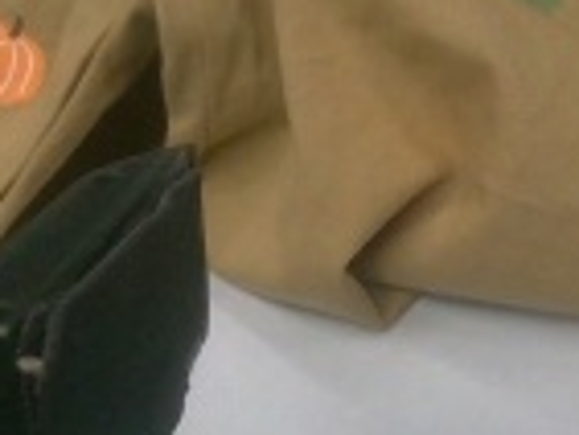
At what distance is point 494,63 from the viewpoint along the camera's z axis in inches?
7.09

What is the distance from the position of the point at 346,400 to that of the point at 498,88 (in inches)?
2.87

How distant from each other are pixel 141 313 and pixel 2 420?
0.053ft

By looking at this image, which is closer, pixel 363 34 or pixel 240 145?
pixel 363 34

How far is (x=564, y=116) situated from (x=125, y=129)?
10.8 centimetres

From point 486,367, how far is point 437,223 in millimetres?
32

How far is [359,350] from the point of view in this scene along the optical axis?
0.20 m

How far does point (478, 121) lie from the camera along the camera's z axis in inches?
7.26

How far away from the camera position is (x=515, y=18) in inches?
7.31

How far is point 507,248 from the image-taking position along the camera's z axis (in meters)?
0.18

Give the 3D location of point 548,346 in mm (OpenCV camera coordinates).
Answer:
(56, 28, 187)

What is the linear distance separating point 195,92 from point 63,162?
45 mm

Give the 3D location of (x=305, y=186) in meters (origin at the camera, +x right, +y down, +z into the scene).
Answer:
(0.004, -0.007, 0.191)

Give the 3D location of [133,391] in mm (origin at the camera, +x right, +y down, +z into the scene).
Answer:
(-13, 15, 82)

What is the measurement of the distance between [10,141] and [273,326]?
3.96 inches

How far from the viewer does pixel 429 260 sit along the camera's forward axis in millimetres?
189

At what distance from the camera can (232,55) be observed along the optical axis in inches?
8.07

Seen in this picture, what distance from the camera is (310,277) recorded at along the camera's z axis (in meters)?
0.20

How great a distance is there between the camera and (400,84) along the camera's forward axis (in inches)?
7.48
